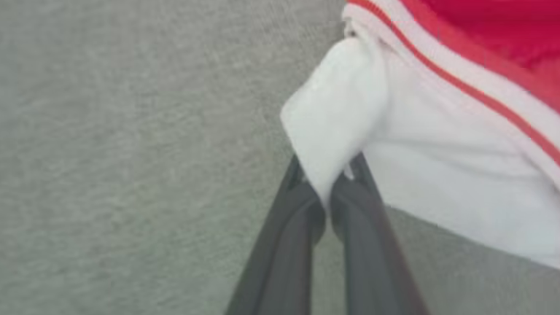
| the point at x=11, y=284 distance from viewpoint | 0.151 meters. |
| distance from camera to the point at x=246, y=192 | 0.143 meters. |
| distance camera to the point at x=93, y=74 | 0.151 meters. |
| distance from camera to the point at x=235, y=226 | 0.143 meters. |
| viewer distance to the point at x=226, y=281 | 0.144 meters. |
